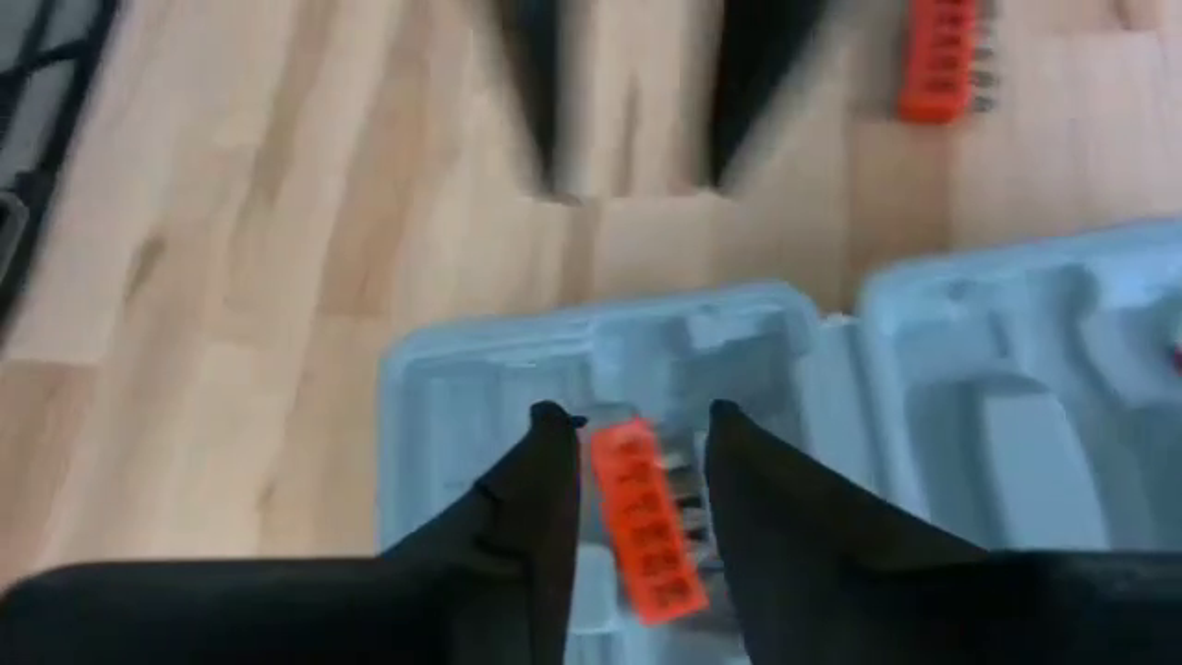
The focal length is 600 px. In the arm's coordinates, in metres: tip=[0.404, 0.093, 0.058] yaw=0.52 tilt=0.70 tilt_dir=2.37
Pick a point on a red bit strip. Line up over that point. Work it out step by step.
Red bit strip: at (645, 527)
Going straight down, the gripper lands at: (674, 463)
Offset right in the picture ≈ -0.008 m
Offset up in the picture ≈ -0.016 m
Picture right, in the arm's axes = (cos(yaw), sin(yaw)) = (cos(0.52), sin(0.52)) = (0.868, 0.497)
Picture up, in the arm's axes = (-sin(yaw), cos(yaw)) = (-0.497, 0.868)
Move = offset right × picture right + offset up × picture up = -0.008 × (0.868, 0.497) + (-0.016) × (-0.497, 0.868) = (0.001, -0.018) m
Goal = tip + move = (0.404, 0.093) + (0.001, -0.018) = (0.405, 0.075) m
Distance to move = √(0.001² + (-0.018)²) = 0.018 m
Already lined up (within 0.02 m)? 0.018 < 0.02, so yes
